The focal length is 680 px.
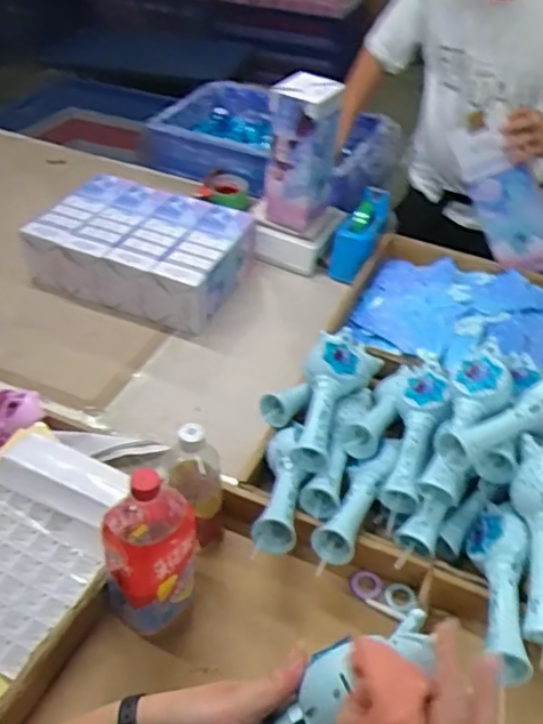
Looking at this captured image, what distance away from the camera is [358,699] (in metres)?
0.380

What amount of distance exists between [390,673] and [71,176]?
4.640 ft

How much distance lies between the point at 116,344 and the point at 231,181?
1.575 feet

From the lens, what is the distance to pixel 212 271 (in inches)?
44.57

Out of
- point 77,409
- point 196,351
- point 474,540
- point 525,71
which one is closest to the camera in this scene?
point 474,540

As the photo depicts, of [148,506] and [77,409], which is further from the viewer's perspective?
[77,409]

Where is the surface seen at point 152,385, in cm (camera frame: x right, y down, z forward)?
(-18.9, 3.7, 108.0)

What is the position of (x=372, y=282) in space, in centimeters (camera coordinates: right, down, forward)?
(18.4, -14.5, 124.6)

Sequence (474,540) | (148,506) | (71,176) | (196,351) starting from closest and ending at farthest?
1. (148,506)
2. (474,540)
3. (196,351)
4. (71,176)

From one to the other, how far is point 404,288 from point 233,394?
39.8 centimetres

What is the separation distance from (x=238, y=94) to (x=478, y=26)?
62.5 cm

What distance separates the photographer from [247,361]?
1.129 m

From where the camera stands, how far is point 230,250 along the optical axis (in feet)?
3.836

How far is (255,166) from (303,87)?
14.00 inches

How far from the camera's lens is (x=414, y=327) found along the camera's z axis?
1151mm

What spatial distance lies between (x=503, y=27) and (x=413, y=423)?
0.818 metres

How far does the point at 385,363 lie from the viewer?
3.526 feet

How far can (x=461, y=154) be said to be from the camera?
1.210 metres

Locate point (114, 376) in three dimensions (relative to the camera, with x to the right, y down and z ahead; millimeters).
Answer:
(-253, 23, 1101)

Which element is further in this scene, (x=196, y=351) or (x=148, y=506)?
(x=196, y=351)

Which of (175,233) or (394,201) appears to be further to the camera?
(394,201)

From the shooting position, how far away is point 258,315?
4.121ft

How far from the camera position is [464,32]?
1.292 metres
